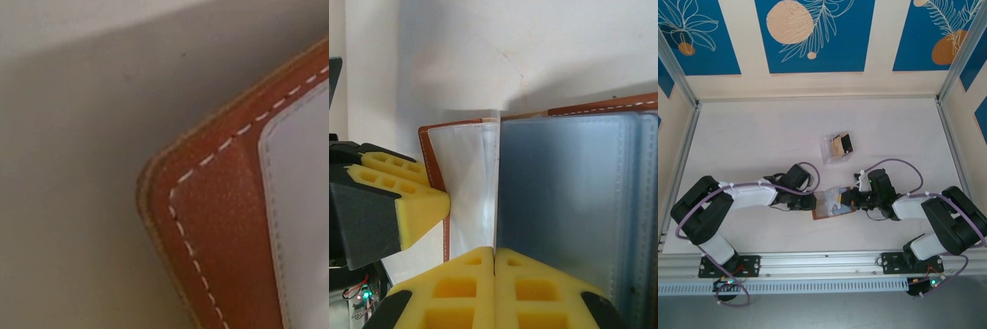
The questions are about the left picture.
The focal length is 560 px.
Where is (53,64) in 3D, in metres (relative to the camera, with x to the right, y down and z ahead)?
(-0.013, -0.012, 0.072)

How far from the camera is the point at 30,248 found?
76mm

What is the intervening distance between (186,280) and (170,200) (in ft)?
0.04

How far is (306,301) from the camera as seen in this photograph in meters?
0.09

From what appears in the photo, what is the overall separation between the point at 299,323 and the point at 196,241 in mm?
25

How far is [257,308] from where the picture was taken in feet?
0.26

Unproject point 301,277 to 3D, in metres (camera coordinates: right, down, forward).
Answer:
(0.021, 0.017, 0.083)

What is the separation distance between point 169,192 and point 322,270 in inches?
1.17

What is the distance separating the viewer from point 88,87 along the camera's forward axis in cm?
7.4

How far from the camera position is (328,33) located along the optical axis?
0.08 metres

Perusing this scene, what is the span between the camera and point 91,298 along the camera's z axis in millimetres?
80

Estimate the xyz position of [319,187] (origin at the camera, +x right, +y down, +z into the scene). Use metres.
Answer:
(0.023, 0.003, 0.081)

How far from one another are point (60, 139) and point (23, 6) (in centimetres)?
1.7

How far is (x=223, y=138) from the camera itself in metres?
0.07

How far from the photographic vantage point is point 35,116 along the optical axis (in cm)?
7.2

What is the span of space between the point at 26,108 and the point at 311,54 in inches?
1.52

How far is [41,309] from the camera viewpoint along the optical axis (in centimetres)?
7.9

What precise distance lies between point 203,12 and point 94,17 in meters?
0.01
